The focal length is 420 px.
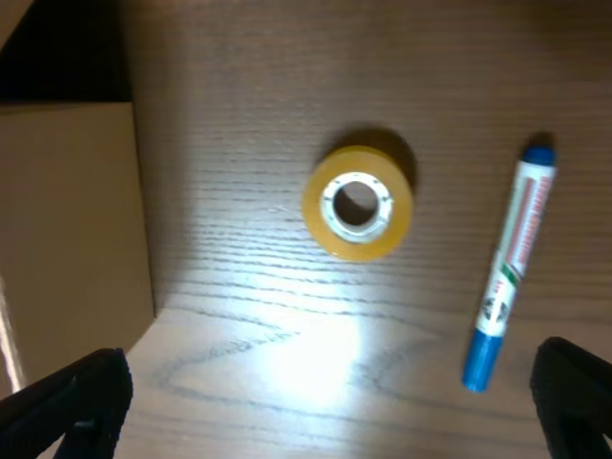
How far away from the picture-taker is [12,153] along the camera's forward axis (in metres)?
0.144

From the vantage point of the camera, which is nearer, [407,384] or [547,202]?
[547,202]

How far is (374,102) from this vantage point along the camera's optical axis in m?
0.201

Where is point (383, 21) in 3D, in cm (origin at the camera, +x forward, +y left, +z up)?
(18.8, -3.6, 9.6)

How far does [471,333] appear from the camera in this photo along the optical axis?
23.5cm

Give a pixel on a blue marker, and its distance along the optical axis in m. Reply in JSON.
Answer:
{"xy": [506, 276], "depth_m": 0.205}

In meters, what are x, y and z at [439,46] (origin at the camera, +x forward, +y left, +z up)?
(0.188, -0.062, 0.085)

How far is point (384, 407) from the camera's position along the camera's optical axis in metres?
0.261

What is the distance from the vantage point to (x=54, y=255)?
16.8cm

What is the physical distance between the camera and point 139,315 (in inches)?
9.47

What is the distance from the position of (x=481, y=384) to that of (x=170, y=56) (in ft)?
0.796

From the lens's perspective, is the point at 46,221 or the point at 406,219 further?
the point at 406,219

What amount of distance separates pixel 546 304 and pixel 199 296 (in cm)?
19.9

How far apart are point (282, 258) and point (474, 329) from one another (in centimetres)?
11.5

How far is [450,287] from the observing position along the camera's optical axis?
227 millimetres

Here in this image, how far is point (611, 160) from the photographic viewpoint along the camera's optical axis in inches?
7.62

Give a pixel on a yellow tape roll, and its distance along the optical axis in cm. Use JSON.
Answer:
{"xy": [324, 219], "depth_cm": 20.6}

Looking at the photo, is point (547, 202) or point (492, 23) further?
point (547, 202)

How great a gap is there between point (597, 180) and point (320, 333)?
0.169 meters
